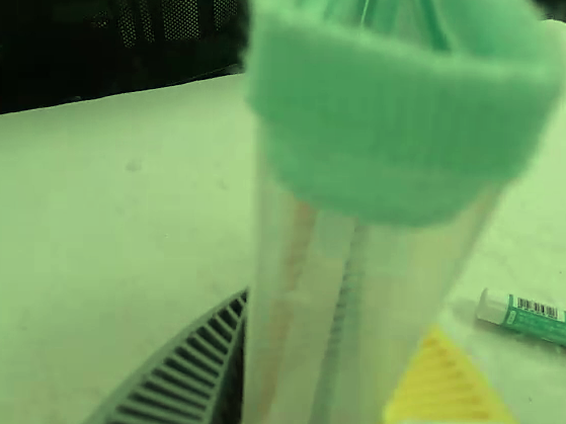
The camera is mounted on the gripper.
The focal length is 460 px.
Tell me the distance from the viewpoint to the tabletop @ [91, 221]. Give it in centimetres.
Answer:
34.7 cm
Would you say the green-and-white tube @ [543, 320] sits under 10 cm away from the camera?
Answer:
No
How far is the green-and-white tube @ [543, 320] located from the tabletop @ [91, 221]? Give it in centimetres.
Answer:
31.2 cm
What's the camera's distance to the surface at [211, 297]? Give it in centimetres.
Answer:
29.5 cm
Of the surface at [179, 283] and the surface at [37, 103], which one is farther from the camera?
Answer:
The surface at [37, 103]
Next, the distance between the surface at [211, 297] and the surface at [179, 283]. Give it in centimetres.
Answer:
2.5 cm
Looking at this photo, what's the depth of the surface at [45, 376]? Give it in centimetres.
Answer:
25.7 cm
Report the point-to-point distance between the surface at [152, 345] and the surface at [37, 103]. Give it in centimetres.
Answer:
49.0 cm
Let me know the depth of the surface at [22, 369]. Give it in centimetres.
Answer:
26.0 cm
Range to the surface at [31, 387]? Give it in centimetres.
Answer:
25.2 cm
